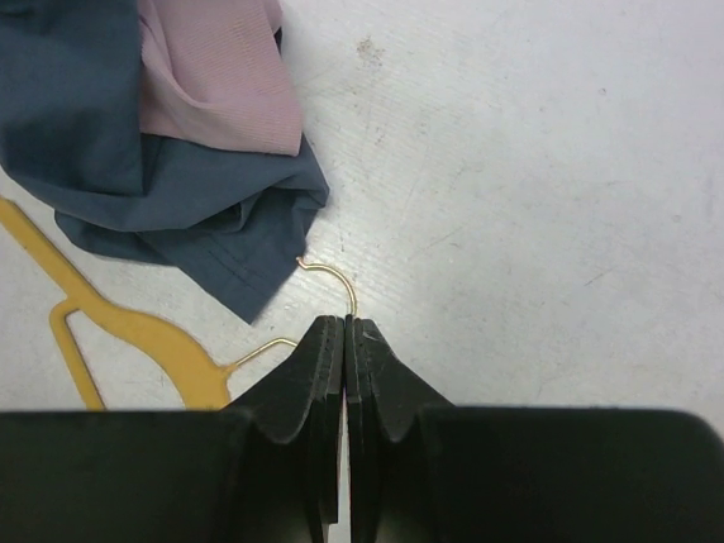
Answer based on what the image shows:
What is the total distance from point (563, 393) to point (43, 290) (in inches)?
11.54

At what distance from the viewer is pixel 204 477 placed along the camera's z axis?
0.031 m

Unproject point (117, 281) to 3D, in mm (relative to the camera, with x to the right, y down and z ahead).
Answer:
(-137, 6, 273)

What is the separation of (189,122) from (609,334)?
250mm

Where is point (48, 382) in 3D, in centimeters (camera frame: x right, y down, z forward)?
(-17.1, 6.1, 26.5)

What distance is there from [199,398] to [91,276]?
0.091 metres

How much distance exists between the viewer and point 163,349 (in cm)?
27.0

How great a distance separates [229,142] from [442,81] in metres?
0.134

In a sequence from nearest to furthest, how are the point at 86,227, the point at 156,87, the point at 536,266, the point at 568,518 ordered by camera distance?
1. the point at 568,518
2. the point at 156,87
3. the point at 86,227
4. the point at 536,266

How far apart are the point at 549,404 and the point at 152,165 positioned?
0.810 feet

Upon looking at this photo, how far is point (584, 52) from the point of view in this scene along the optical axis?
0.988ft

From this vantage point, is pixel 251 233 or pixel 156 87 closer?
pixel 156 87

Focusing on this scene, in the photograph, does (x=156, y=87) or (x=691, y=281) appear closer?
(x=156, y=87)

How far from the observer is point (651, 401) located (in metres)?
0.277

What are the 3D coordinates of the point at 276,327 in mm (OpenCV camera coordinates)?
(-47, 30, 274)

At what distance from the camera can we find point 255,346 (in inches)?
10.71

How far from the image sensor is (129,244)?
0.879 feet

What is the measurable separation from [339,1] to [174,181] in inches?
5.99

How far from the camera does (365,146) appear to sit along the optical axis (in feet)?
0.946

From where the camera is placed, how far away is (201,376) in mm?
269

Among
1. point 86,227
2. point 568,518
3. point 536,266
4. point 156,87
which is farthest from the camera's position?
point 536,266

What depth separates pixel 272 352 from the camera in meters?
0.272
